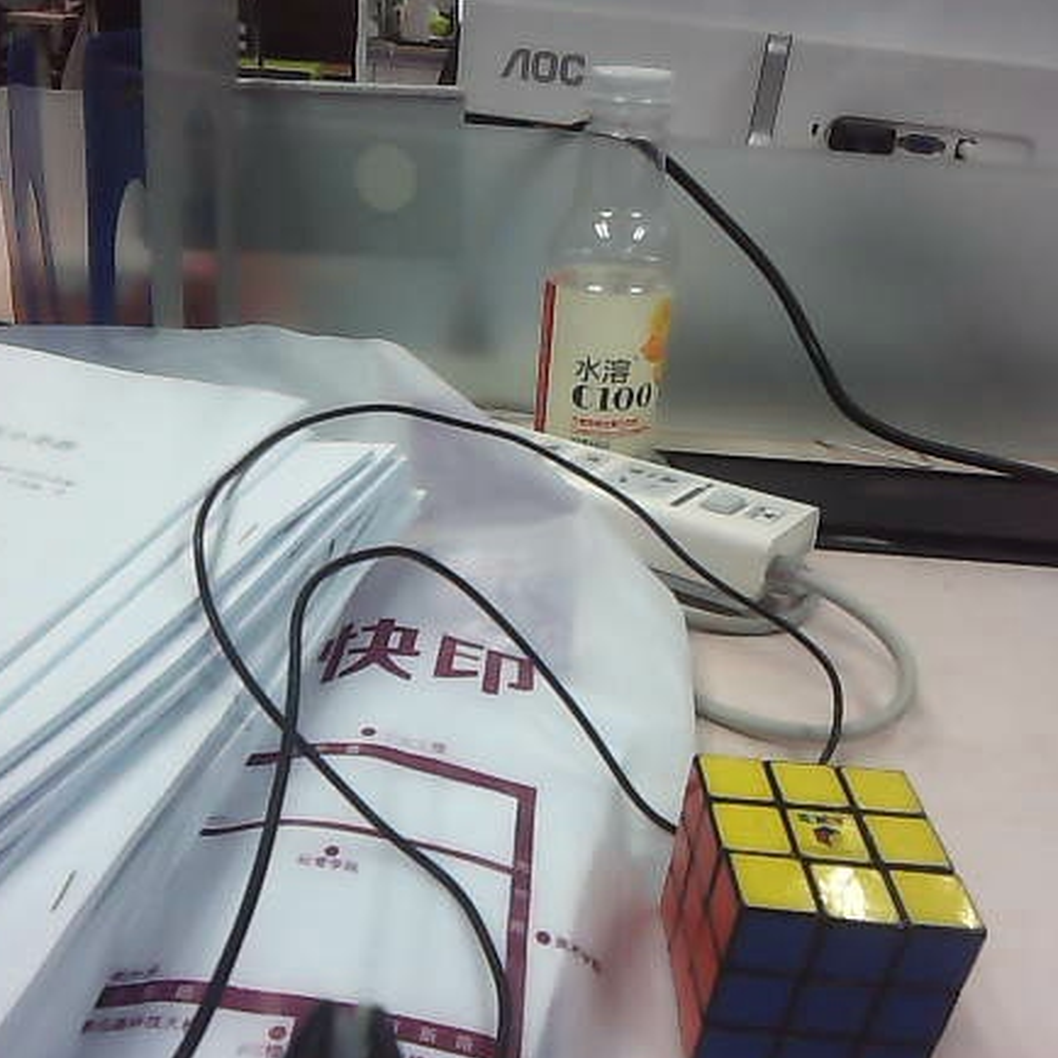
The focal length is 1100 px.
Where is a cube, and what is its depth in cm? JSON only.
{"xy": [820, 925], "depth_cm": 24.9}
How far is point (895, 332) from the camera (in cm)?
65.0
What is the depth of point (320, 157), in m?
0.615
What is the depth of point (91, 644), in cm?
28.4
